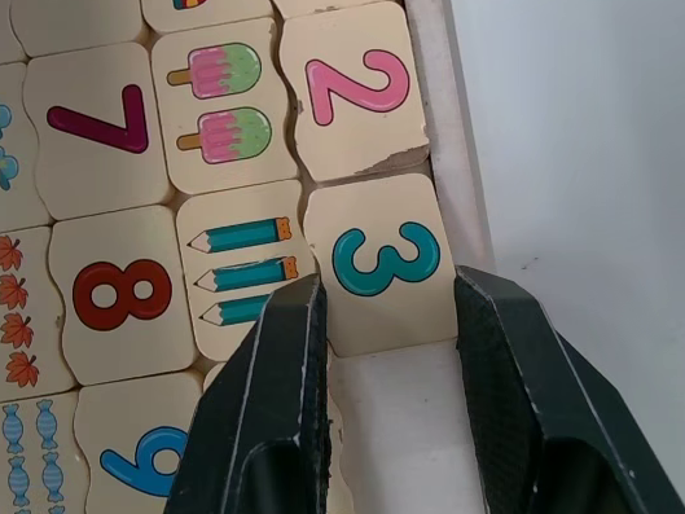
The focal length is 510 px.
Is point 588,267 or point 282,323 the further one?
point 588,267

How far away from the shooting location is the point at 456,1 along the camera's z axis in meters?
0.110

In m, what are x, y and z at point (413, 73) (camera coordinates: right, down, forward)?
(0.015, -0.039, 0.108)

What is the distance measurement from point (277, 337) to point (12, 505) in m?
0.080

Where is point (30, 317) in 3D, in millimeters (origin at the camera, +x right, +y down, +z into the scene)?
(-67, 13, 107)

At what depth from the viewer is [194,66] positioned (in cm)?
10.8

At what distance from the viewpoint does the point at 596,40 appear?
0.111 meters

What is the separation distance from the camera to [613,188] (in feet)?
0.363

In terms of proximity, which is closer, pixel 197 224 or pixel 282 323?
pixel 282 323

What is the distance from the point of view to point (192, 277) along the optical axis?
107mm

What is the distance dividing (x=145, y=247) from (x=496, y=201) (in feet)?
0.248

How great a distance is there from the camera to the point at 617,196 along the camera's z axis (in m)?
0.111

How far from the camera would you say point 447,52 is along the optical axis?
4.32 inches

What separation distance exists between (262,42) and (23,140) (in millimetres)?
56

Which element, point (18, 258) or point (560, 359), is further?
point (18, 258)

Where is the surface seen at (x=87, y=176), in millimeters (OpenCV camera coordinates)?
(-55, -17, 107)

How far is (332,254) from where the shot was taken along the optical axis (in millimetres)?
102

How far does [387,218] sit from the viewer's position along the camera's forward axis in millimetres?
101

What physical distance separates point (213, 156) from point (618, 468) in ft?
0.294

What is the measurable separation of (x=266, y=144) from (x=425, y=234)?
3.9 cm

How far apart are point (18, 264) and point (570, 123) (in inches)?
4.86
